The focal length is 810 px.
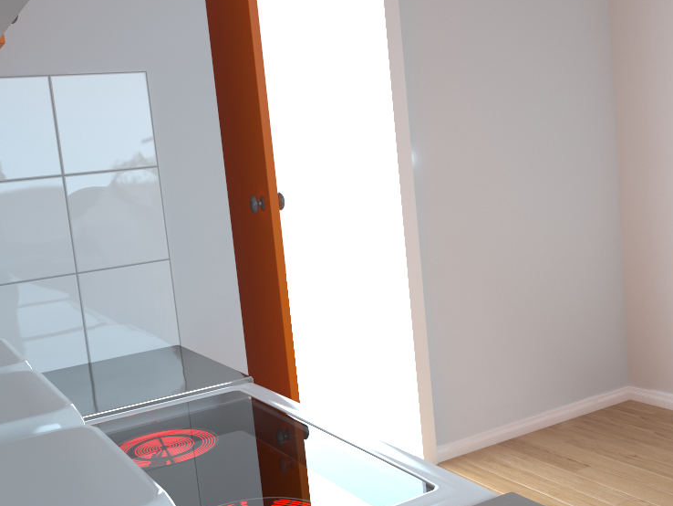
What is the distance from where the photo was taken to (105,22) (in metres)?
1.54

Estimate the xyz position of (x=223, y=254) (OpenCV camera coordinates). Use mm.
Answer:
(-236, 3, 1690)

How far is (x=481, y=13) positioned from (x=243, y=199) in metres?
1.71

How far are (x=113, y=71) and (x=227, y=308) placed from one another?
0.53m

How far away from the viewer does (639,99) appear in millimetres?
3451

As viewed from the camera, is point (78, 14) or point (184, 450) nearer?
point (184, 450)

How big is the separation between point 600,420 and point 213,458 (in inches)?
111

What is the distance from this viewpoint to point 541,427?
342 cm

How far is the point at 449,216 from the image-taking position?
314 cm

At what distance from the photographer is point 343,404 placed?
766 cm

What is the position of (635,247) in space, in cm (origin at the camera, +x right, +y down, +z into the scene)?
(130, -2, 357)

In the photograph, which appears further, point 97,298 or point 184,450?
point 97,298

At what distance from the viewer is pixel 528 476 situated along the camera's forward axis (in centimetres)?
294

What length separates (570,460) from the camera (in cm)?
305

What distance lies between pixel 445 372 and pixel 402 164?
83cm

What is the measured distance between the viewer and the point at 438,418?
316 cm

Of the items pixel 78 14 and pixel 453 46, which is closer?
pixel 78 14

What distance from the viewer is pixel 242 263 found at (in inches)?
76.9

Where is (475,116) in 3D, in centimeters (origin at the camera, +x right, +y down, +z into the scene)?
(54, -53, 318)

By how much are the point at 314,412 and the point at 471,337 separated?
218cm

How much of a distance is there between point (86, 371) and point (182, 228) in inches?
13.6

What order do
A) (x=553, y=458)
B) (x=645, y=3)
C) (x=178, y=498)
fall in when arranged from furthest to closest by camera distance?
(x=645, y=3)
(x=553, y=458)
(x=178, y=498)

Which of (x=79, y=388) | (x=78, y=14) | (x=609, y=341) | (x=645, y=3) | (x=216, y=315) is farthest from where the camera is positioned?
(x=609, y=341)
